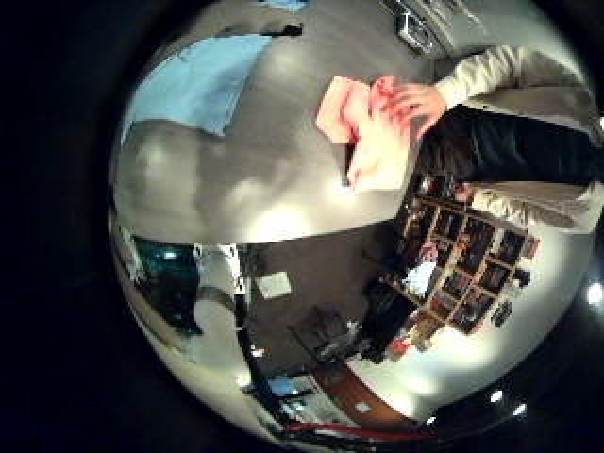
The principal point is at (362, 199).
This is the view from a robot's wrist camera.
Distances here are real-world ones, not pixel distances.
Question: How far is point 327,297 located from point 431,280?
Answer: 1.45 m

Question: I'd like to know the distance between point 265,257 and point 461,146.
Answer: 1.48 m

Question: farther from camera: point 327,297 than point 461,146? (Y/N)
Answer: Y

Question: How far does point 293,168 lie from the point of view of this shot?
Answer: 0.27 m

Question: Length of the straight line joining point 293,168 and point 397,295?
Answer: 2.39 m

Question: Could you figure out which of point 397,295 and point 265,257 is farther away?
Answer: point 397,295

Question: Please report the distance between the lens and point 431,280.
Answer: 1.75 m

